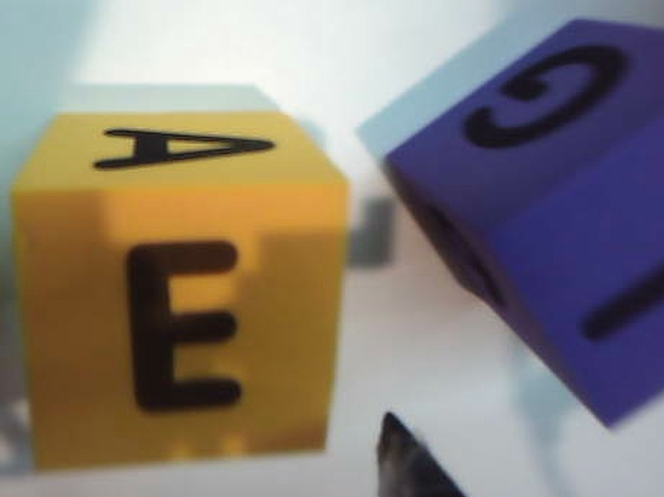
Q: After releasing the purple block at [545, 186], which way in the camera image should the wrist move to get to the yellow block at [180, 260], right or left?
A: Left
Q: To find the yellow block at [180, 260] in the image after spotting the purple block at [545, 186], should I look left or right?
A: Left
